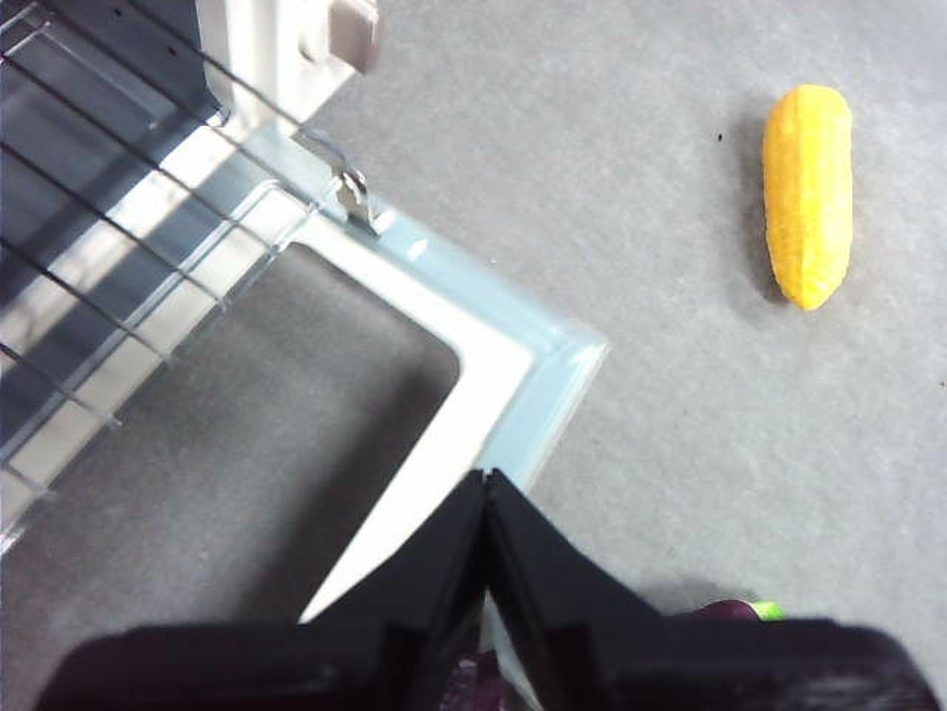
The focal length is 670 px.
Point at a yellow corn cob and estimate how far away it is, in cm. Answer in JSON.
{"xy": [810, 194], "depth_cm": 34.9}
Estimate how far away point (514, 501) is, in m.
0.11
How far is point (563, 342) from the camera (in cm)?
27.5
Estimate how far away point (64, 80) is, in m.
0.27
